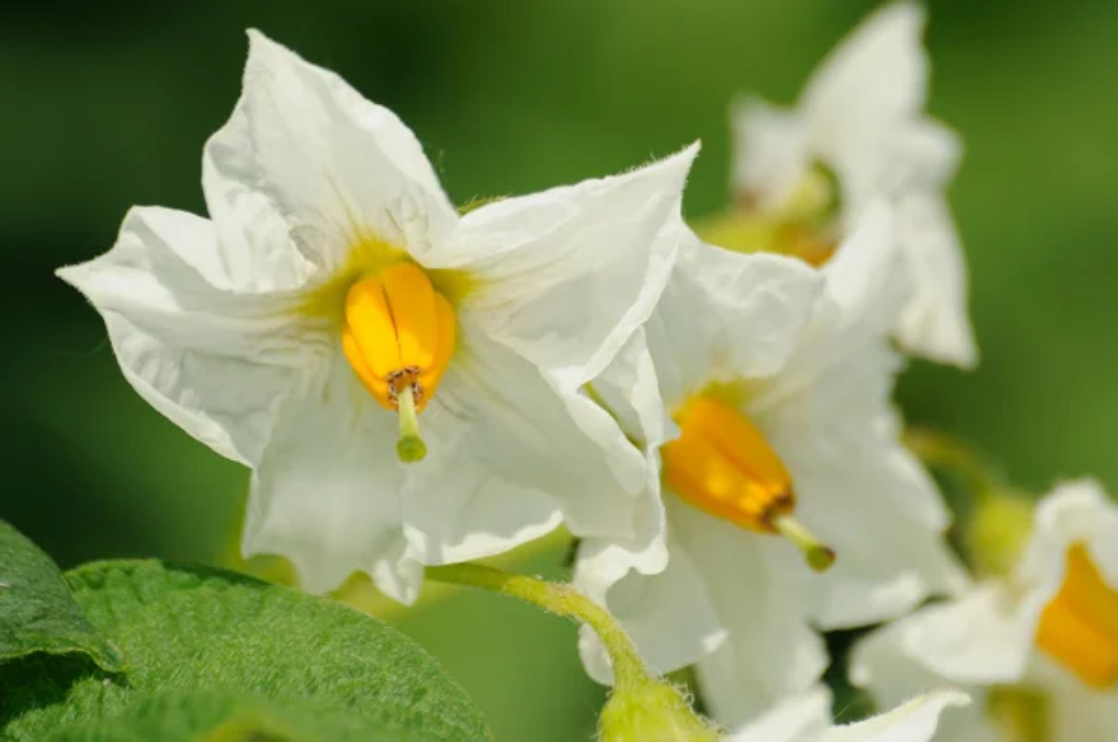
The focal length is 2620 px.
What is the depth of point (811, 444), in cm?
15.2
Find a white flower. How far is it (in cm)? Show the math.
Location: (384, 334)
Edges: (122, 228), (641, 457)
Size in the image = √((641 - 122)² + (457 - 228)²) = 567 px
Real size ≈ 2.9 cm
Depth = focal length × real size / size in the image = 2620 × 2.9 / 567 = 13.4 cm
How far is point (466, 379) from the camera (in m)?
0.138
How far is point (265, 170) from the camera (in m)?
0.127
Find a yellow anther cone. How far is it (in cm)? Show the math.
Location: (399, 343)
Edges: (392, 265), (412, 461)
Size in the image = √((412 - 392)² + (461 - 265)²) = 197 px
Real size ≈ 1.0 cm
Depth = focal length × real size / size in the image = 2620 × 1.0 / 197 = 13.3 cm
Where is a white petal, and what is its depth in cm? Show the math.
Location: (861, 491)
Edges: (828, 368), (899, 614)
Size in the image = √((899 - 828)² + (614 - 368)²) = 256 px
Real size ≈ 1.5 cm
Depth = focal length × real size / size in the image = 2620 × 1.5 / 256 = 15.4 cm
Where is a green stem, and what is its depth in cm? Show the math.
Location: (558, 606)
Edges: (427, 567), (649, 675)
Size in the image = √((649 - 427)² + (675 - 567)²) = 247 px
Real size ≈ 1.2 cm
Depth = focal length × real size / size in the image = 2620 × 1.2 / 247 = 12.7 cm
